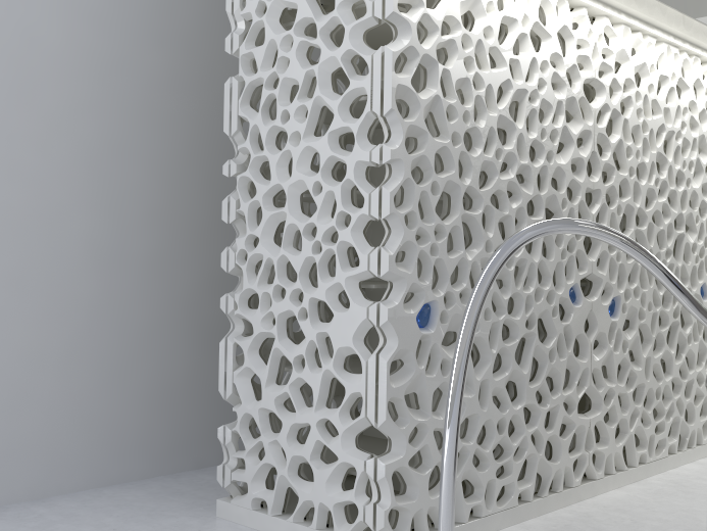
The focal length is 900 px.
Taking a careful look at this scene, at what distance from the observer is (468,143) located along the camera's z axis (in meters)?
4.96

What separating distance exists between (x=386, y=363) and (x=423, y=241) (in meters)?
0.67

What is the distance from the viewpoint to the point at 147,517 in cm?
514

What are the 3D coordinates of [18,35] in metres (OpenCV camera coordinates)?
(-2.00, -1.37, 5.31)

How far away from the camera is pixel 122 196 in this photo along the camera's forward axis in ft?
19.2

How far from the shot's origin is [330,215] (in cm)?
468

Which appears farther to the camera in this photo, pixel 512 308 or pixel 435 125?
pixel 512 308

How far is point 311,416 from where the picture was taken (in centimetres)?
468

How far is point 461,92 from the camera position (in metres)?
4.95

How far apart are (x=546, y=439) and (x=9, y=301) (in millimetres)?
3295

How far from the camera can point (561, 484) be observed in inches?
220

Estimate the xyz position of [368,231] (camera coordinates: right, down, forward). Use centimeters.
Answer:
(9, -21, 568)

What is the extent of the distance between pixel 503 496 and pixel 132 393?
248cm

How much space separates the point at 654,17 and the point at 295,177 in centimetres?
296

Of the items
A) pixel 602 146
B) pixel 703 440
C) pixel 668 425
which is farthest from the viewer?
pixel 703 440

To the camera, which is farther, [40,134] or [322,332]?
[40,134]

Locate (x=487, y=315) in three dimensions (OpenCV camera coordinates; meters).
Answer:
(0.73, 0.27, 5.02)

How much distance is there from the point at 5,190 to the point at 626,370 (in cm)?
420

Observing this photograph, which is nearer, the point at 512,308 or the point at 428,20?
the point at 428,20

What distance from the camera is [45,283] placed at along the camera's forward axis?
5.46 metres

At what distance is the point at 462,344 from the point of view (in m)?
3.32

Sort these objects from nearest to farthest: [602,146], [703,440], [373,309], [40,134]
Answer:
[373,309], [40,134], [602,146], [703,440]

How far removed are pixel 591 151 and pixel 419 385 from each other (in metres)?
2.16
